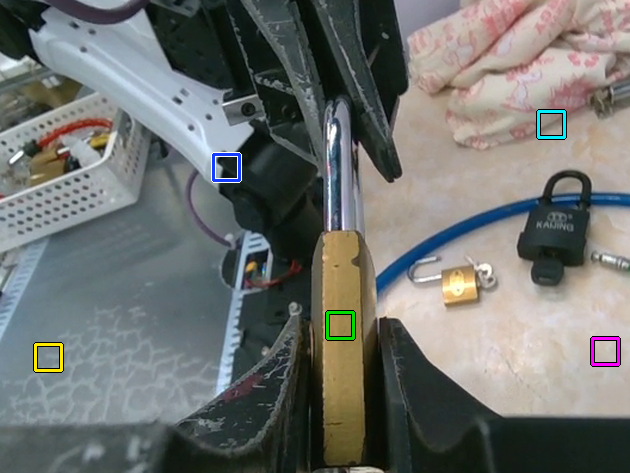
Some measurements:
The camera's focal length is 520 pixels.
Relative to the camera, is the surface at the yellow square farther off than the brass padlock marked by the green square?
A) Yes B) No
A) Yes

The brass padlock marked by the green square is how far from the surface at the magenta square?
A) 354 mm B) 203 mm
A) 354 mm

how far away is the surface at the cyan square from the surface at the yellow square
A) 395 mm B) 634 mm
B) 634 mm

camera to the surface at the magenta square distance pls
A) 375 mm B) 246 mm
A) 375 mm

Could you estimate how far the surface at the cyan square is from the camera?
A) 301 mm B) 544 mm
B) 544 mm

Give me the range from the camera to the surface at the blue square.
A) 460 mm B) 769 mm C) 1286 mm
A) 460 mm

